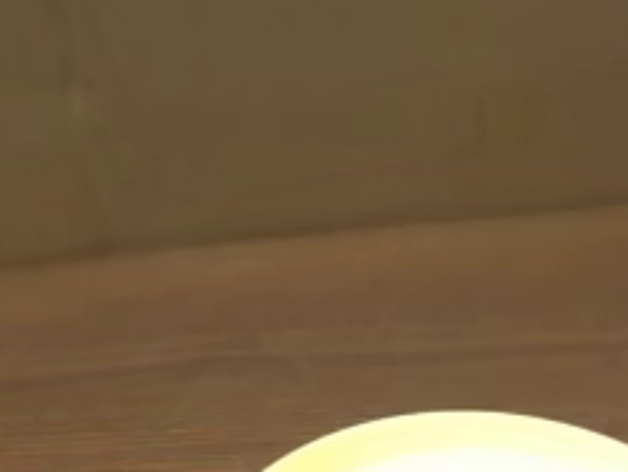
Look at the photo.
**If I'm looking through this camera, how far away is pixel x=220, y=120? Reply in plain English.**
Maybe 59.8cm.

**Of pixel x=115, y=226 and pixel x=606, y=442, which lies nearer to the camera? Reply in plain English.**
Pixel x=606, y=442 is closer.

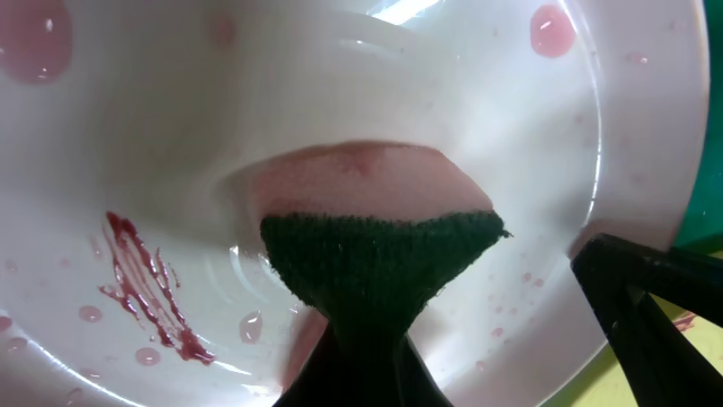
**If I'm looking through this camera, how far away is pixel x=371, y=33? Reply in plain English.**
Maybe 7.9cm.

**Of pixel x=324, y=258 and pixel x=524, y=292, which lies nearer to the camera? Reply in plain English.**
Pixel x=324, y=258 is closer.

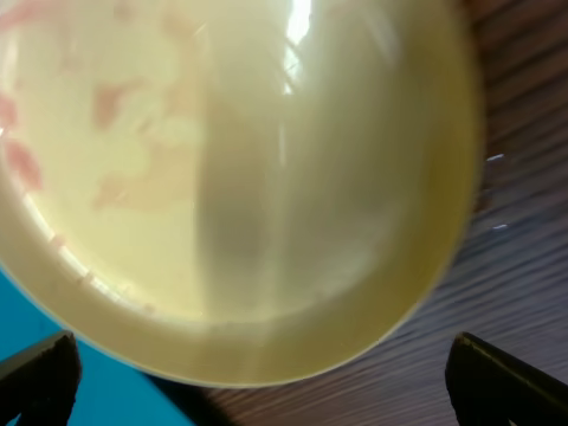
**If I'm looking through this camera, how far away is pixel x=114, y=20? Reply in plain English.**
Maybe 12.1cm.

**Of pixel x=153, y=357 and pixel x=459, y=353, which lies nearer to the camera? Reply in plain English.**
Pixel x=459, y=353 is closer.

